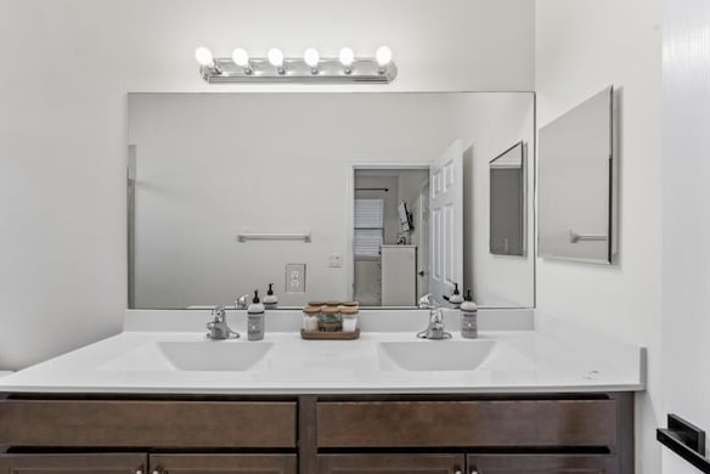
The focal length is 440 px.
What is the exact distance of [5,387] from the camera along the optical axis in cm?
113

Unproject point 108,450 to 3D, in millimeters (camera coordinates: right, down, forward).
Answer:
(-634, 550, 1144)

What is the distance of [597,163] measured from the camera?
125 cm

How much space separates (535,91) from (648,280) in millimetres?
974

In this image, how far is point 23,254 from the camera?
5.65 ft

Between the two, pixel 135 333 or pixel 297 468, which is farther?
pixel 135 333

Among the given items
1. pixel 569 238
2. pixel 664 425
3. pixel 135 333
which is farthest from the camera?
pixel 135 333

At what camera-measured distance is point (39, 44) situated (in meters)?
1.72

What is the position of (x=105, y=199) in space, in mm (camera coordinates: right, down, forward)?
(-987, -147, 1743)

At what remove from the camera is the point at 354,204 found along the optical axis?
5.78 ft

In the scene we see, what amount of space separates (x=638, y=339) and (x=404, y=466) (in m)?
0.67

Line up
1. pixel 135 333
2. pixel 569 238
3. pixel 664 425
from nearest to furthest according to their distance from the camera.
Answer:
pixel 664 425
pixel 569 238
pixel 135 333

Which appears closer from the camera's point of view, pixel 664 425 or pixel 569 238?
pixel 664 425

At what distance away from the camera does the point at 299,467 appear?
44.5 inches

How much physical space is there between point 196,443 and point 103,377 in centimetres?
31

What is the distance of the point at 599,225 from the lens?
1.23m

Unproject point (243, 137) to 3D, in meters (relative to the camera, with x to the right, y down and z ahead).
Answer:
(-0.45, -0.40, 1.76)

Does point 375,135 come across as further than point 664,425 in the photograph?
Yes

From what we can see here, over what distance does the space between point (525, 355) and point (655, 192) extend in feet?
2.16

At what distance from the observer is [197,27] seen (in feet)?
5.76

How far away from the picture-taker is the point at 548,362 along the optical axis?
4.34 ft

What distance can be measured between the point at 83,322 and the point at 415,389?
1.38 m

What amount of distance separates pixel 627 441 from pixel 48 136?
86.4 inches
